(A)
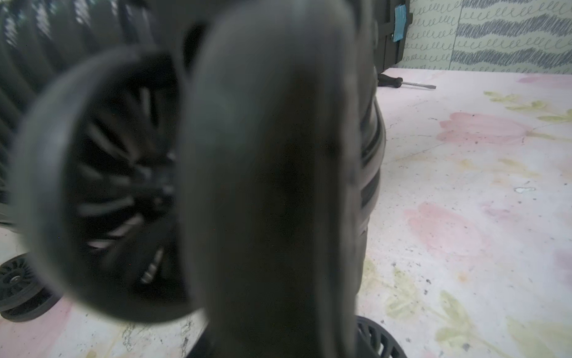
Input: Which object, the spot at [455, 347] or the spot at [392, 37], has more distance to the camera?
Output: spot at [392, 37]
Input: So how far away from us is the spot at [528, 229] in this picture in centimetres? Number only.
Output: 19.3
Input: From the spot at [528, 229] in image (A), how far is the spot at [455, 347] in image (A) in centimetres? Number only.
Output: 13.2
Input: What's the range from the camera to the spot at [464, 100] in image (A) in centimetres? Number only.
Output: 39.6
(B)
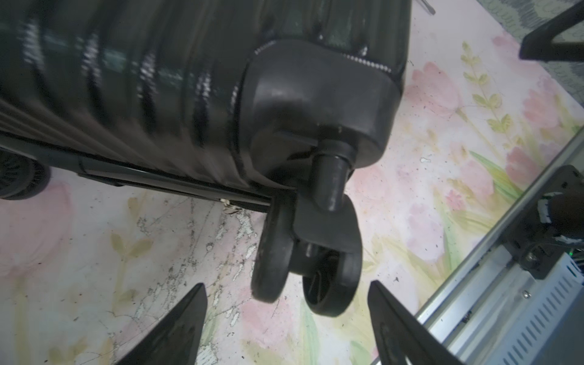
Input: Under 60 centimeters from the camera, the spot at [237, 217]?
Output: Yes
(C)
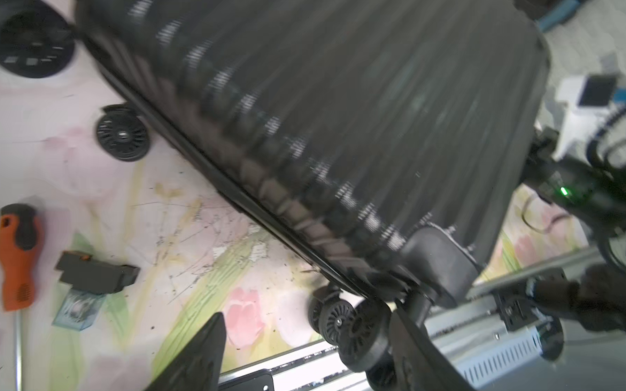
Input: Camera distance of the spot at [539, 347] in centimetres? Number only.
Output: 43.7
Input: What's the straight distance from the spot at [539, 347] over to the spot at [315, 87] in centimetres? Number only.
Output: 60.5
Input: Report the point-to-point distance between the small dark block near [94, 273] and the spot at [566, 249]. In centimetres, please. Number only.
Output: 84.6
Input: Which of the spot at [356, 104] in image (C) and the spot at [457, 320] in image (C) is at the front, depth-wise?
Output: spot at [356, 104] in image (C)
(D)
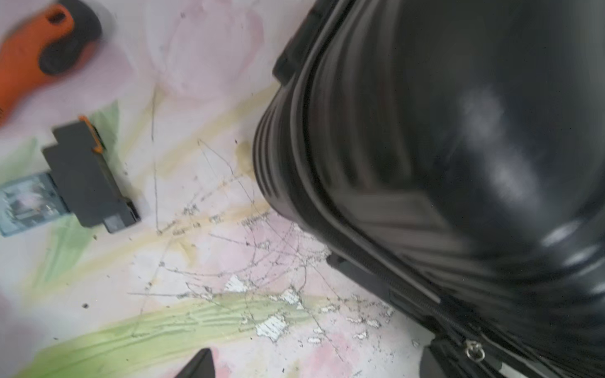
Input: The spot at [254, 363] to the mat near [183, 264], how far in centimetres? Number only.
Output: 10.7
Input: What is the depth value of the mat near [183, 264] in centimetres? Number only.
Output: 23.4
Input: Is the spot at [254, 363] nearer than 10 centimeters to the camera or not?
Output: No
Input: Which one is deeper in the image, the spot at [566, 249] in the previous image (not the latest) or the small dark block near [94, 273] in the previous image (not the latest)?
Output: spot at [566, 249] in the previous image (not the latest)
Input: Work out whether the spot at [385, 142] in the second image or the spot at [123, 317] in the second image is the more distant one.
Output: spot at [123, 317] in the second image
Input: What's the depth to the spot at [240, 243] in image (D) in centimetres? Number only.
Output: 25.0
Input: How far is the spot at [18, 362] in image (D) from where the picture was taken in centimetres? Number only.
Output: 19.7
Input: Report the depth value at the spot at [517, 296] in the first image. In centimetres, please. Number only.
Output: 15.8
